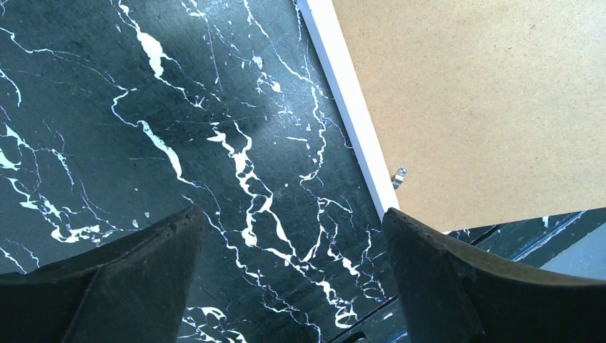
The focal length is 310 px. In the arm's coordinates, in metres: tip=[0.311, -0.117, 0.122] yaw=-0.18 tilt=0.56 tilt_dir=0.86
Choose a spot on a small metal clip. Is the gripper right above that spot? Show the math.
Small metal clip: pixel (400, 174)
Where the gripper would land: (253, 146)
Error right in the picture ~ 0.127 m
Error up in the picture ~ -0.032 m
Picture right, in the arm's axes = (cos(yaw), sin(yaw)) = (cos(-0.18), sin(-0.18)) = (0.984, -0.179)
Picture up, in the arm's axes = (-sin(yaw), cos(yaw)) = (0.179, 0.984)
Move = error right * picture right + error up * picture up = 0.127 * (0.984, -0.179) + (-0.032) * (0.179, 0.984) = (0.119, -0.054) m
New position = tip + move = (0.311, -0.117) + (0.119, -0.054) = (0.430, -0.171) m
Distance to move = sqrt(0.119**2 + (-0.054)**2) = 0.131 m
Lined up (within 0.02 m)? 0.131 >= 0.02, so no
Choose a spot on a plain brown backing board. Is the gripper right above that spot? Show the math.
Plain brown backing board: pixel (480, 71)
Where the gripper would land: (253, 146)
Error right in the picture ~ 0.154 m
Error up in the picture ~ 0.058 m
Picture right, in the arm's axes = (cos(yaw), sin(yaw)) = (cos(-0.18), sin(-0.18)) = (0.984, -0.179)
Picture up, in the arm's axes = (-sin(yaw), cos(yaw)) = (0.179, 0.984)
Move = error right * picture right + error up * picture up = 0.154 * (0.984, -0.179) + 0.058 * (0.179, 0.984) = (0.162, 0.030) m
New position = tip + move = (0.311, -0.117) + (0.162, 0.030) = (0.473, -0.087) m
Distance to move = sqrt(0.162**2 + 0.030**2) = 0.165 m
Lined up (within 0.02 m)? 0.165 >= 0.02, so no
